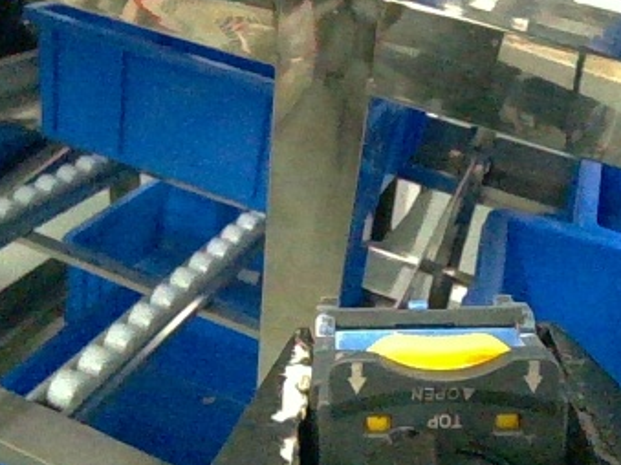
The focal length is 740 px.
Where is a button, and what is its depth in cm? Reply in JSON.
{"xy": [414, 352], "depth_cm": 8.4}
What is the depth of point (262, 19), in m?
0.260
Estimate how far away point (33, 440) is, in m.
0.531
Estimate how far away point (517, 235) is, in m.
0.591
